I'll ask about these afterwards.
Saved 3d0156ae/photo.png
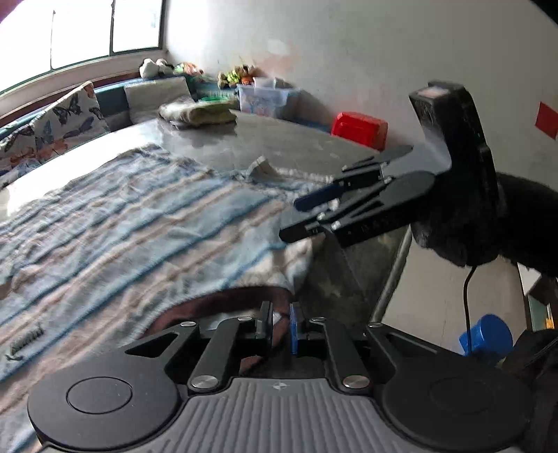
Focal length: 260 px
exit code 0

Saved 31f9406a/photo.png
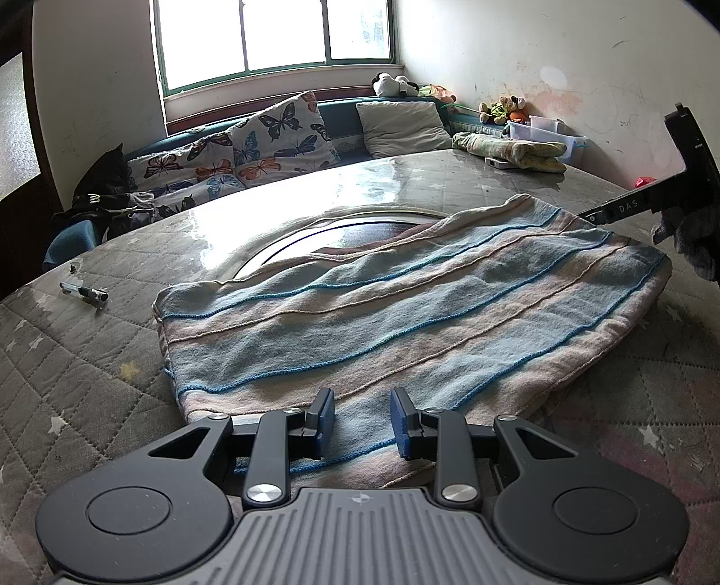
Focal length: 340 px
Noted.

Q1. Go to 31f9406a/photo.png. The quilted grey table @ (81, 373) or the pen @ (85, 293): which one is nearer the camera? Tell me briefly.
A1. The quilted grey table, I think.

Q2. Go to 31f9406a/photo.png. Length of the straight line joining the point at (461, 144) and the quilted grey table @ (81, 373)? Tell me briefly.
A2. Looks like 0.76 m.

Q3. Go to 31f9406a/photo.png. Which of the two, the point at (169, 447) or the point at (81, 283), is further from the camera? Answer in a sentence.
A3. The point at (81, 283) lies farther out.

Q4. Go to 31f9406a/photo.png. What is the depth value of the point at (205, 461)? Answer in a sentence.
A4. The point at (205, 461) sits about 0.07 m away.

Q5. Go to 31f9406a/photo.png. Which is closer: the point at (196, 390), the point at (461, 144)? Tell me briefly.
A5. Closer: the point at (196, 390)

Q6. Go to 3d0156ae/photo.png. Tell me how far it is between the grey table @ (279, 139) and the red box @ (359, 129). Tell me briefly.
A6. Close to 1.11 m.

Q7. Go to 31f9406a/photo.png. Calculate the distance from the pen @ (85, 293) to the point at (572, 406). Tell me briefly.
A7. Around 0.46 m.

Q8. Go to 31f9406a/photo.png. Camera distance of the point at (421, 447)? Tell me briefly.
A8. Estimated at 0.10 m.

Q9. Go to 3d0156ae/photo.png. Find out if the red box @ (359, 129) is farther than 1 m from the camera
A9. Yes

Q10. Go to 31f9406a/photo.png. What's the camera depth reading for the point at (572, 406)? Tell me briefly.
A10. Around 0.16 m.

